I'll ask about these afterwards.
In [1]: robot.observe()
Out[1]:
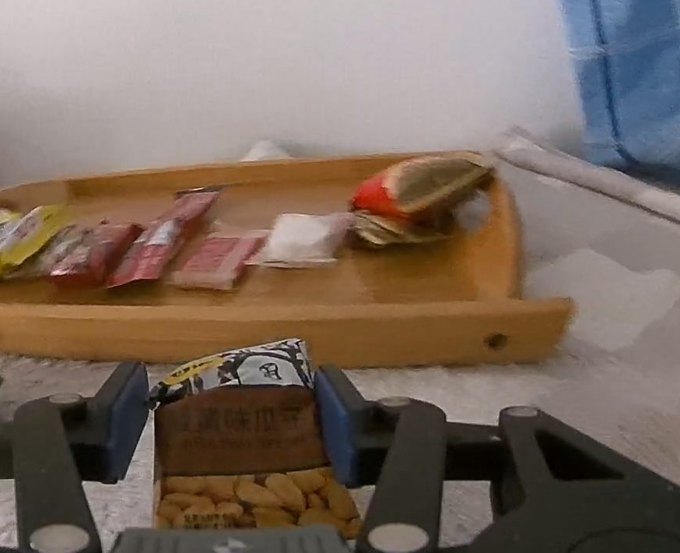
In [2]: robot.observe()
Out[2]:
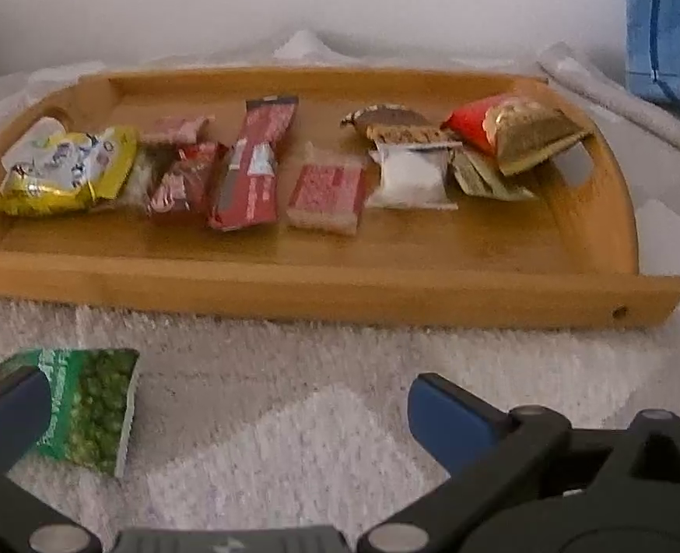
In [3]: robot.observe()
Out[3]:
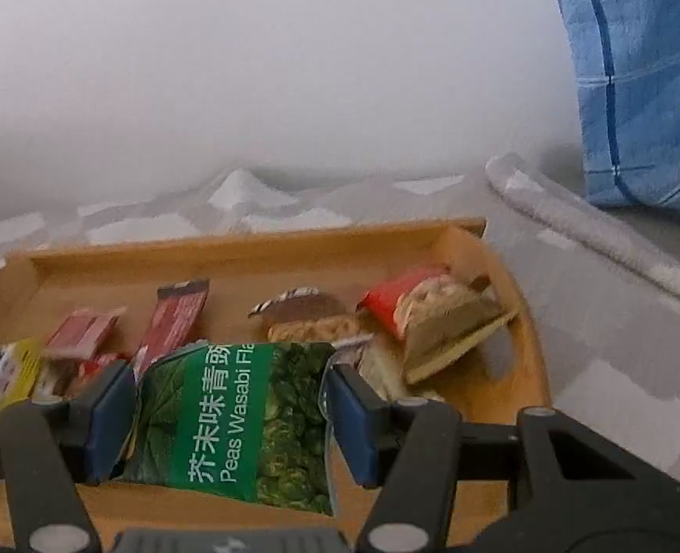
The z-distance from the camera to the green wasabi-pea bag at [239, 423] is 128 millimeters.
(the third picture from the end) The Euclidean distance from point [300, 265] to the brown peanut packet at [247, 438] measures 174 millimeters.
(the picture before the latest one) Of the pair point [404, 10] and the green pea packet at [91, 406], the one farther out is point [404, 10].
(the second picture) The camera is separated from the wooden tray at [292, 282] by 227 millimeters.
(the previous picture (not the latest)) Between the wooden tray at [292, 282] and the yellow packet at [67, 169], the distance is 153 millimeters.
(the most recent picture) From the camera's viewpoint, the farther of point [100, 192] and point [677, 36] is point [100, 192].
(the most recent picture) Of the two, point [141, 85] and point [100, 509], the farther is point [141, 85].
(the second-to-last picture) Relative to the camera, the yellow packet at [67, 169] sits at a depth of 286 millimeters.
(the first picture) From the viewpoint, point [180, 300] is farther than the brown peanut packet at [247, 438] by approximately 155 millimeters.
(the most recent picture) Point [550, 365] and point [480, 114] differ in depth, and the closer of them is point [550, 365].
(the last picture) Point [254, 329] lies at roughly 345 millimeters from the camera.
